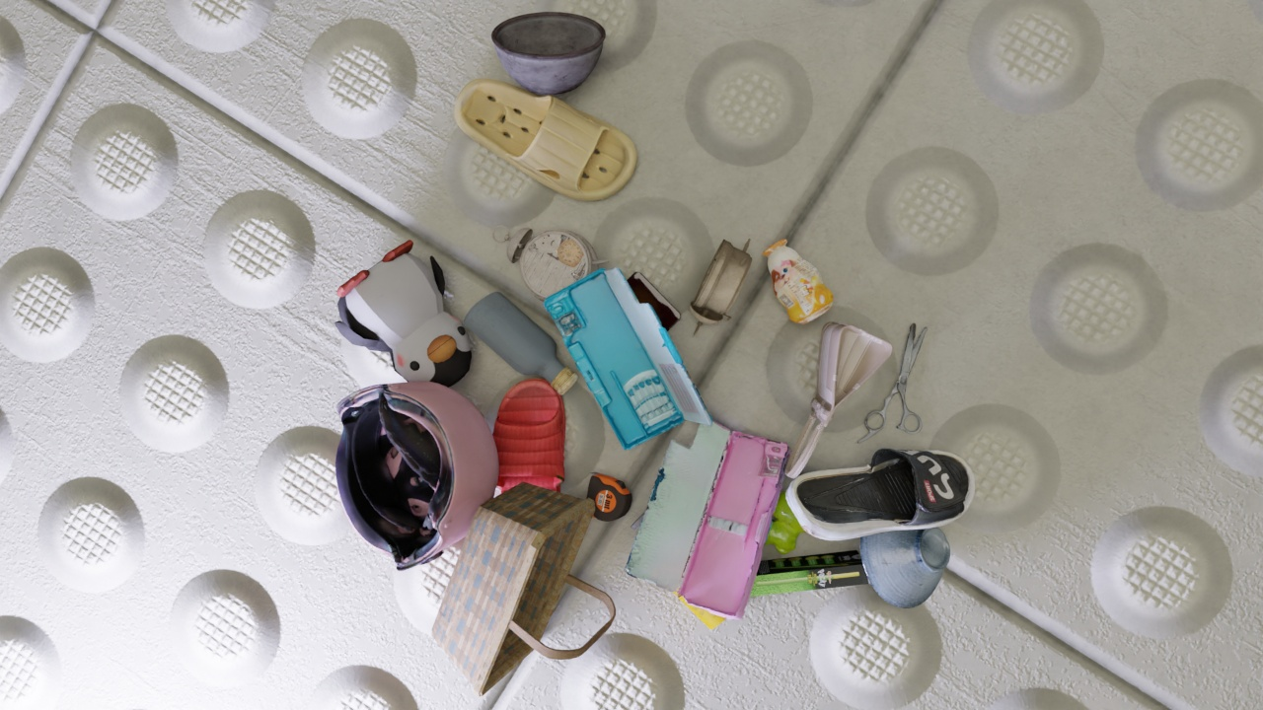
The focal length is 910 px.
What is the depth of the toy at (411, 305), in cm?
120.2
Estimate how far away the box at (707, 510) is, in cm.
113.9
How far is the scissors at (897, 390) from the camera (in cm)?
117.1
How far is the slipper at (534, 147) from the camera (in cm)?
119.2
